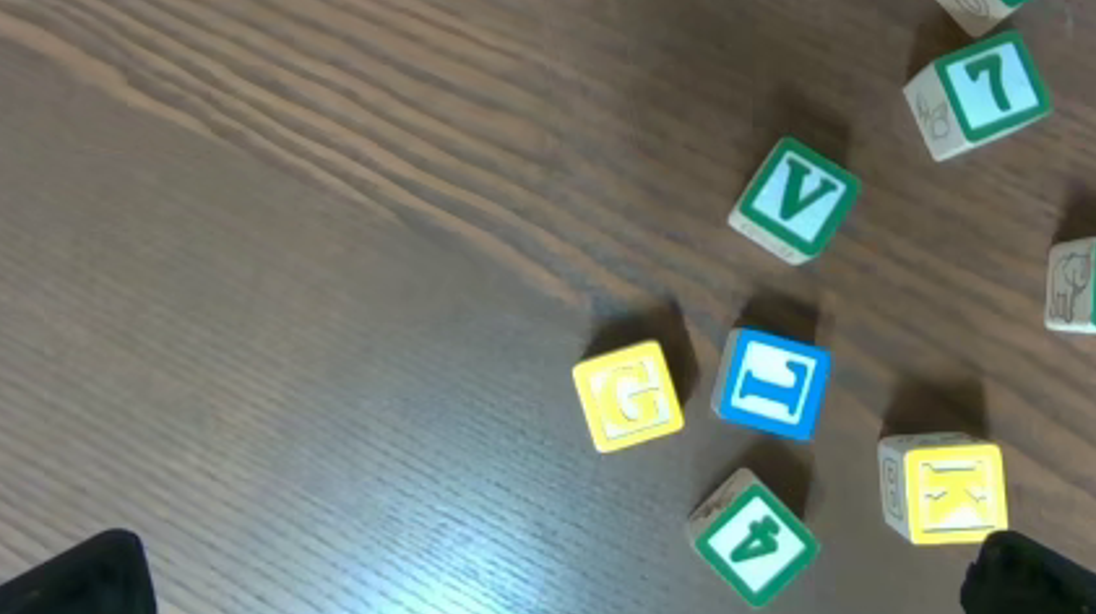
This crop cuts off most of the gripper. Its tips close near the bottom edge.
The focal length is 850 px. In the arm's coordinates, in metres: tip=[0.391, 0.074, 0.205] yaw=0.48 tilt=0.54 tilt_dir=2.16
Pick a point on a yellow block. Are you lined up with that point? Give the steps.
Yellow block: at (623, 378)
Where the gripper would land: (585, 430)
Gap right in the image: about 0.013 m
Gap up in the image: about 0.017 m
Image right, in the arm's axes = (cos(yaw), sin(yaw)) = (cos(0.48), sin(0.48)) = (0.887, 0.462)
Image up, in the arm's axes = (-sin(yaw), cos(yaw)) = (-0.462, 0.887)
Move = gap right * image right + gap up * image up = 0.013 * (0.887, 0.462) + 0.017 * (-0.462, 0.887) = (0.004, 0.021) m
Goal = tip + move = (0.391, 0.074) + (0.004, 0.021) = (0.395, 0.095) m
Distance to move = sqrt(0.004^2 + 0.021^2) = 0.021 m
Lined up (within 0.02 m)? 0.021 >= 0.02, so no
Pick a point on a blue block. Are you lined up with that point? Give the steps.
Blue block: at (771, 378)
Where the gripper would land: (585, 430)
Gap right in the image: about 0.060 m
Gap up in the image: about 0.017 m
Image right, in the arm's axes = (cos(yaw), sin(yaw)) = (cos(0.48), sin(0.48)) = (0.887, 0.462)
Image up, in the arm's axes = (-sin(yaw), cos(yaw)) = (-0.462, 0.887)
Move = gap right * image right + gap up * image up = 0.060 * (0.887, 0.462) + 0.017 * (-0.462, 0.887) = (0.045, 0.043) m
Goal = tip + move = (0.391, 0.074) + (0.045, 0.043) = (0.436, 0.117) m
Distance to move = sqrt(0.045^2 + 0.043^2) = 0.062 m
Lined up (within 0.02 m)? 0.062 >= 0.02, so no
